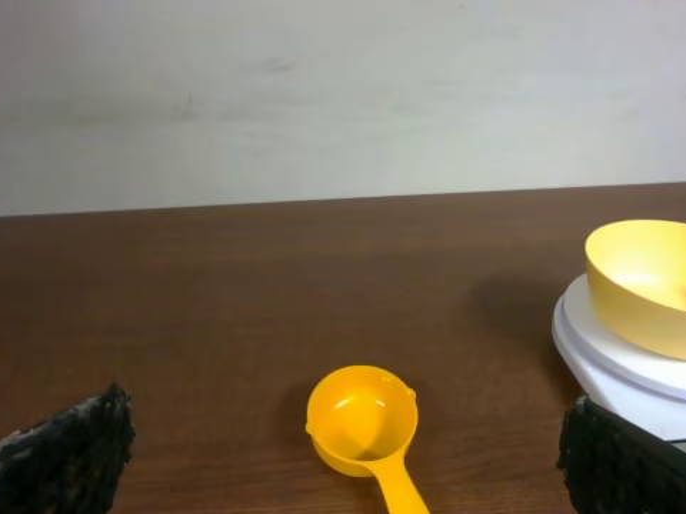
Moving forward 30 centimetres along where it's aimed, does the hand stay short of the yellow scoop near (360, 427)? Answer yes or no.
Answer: no
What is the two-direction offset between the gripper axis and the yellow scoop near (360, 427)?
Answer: right: 0.5 centimetres, down: 15.5 centimetres
